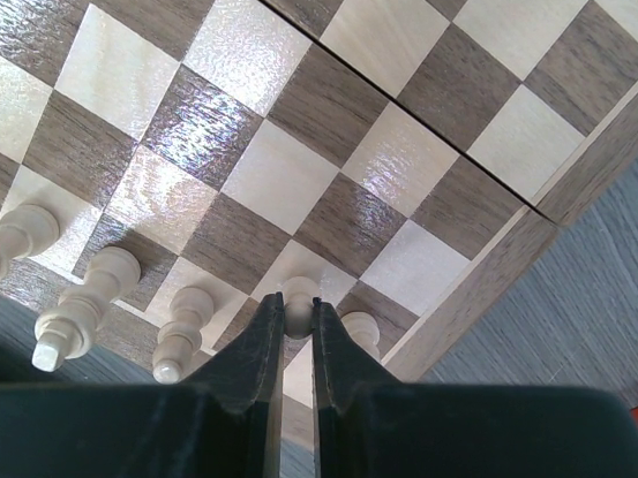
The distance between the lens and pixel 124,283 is 15.6 centimetres.
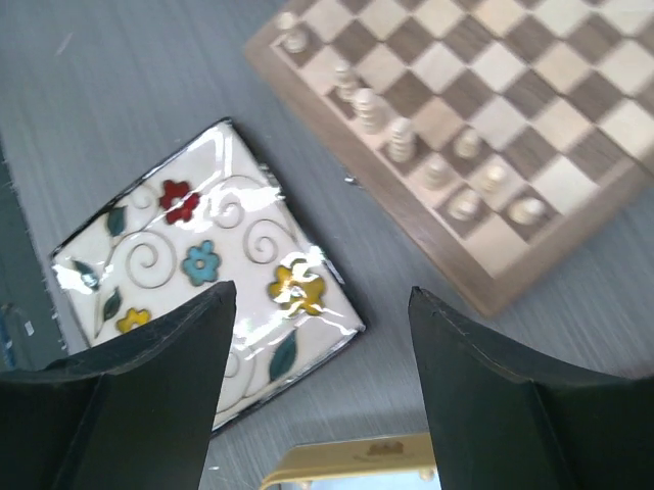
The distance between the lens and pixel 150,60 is 37.4 centimetres.
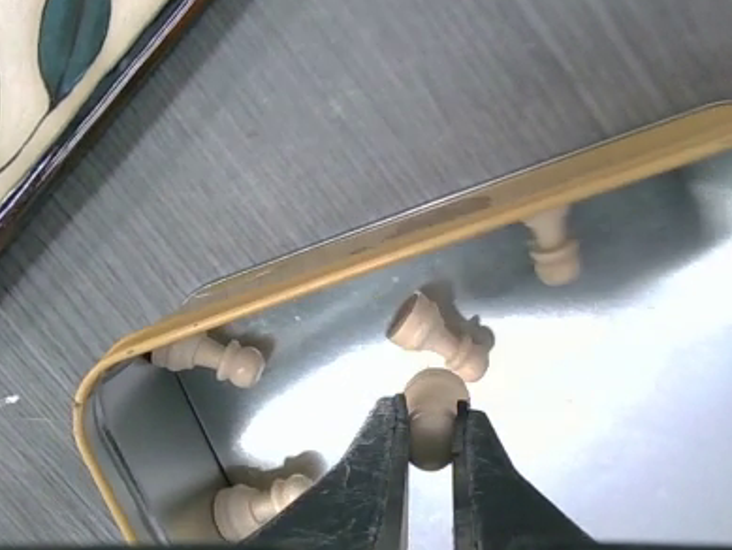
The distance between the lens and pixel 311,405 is 21.6 centimetres.
